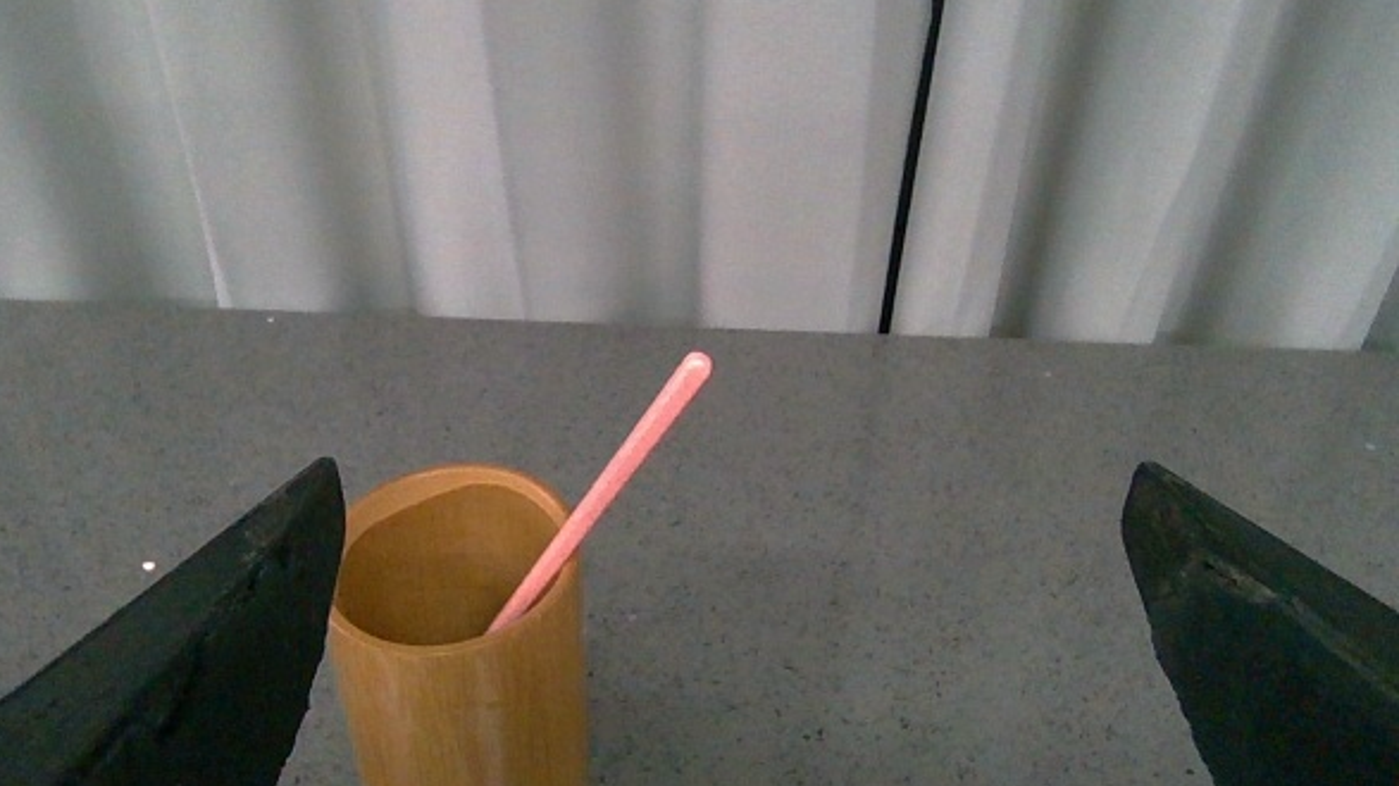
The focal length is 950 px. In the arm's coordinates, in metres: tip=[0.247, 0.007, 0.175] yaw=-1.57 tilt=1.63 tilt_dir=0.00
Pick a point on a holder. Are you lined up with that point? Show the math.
Holder: pixel (458, 656)
Where the gripper would land if it went straight down: below the image
Error right in the image ~ -0.060 m
Error up in the image ~ 0.105 m
Image right, in the arm's axes = (cos(yaw), sin(yaw)) = (cos(-1.57), sin(-1.57)) = (0.001, -1.000)
Image up, in the arm's axes = (-sin(yaw), cos(yaw)) = (1.000, 0.001)
Move = error right * image right + error up * image up = -0.060 * (0.001, -1.000) + 0.105 * (1.000, 0.001) = (0.105, 0.060) m
New position = tip + move = (0.247, 0.007) + (0.105, 0.060) = (0.352, 0.067) m
Length of the move = sqrt(0.105**2 + 0.060**2) = 0.121 m
Lined up (within 0.02 m)? 0.121 >= 0.02, so no
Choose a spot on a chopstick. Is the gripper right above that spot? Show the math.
Chopstick: pixel (608, 489)
Where the gripper would land if it went straight down: below the image
Error right in the image ~ -0.018 m
Error up in the image ~ 0.136 m
Image right, in the arm's axes = (cos(yaw), sin(yaw)) = (cos(-1.57), sin(-1.57)) = (0.001, -1.000)
Image up, in the arm's axes = (-sin(yaw), cos(yaw)) = (1.000, 0.001)
Move = error right * image right + error up * image up = -0.018 * (0.001, -1.000) + 0.136 * (1.000, 0.001) = (0.136, 0.018) m
New position = tip + move = (0.247, 0.007) + (0.136, 0.018) = (0.383, 0.025) m
Length of the move = sqrt(0.136**2 + 0.018**2) = 0.137 m
Lined up (within 0.02 m)? 0.137 >= 0.02, so no
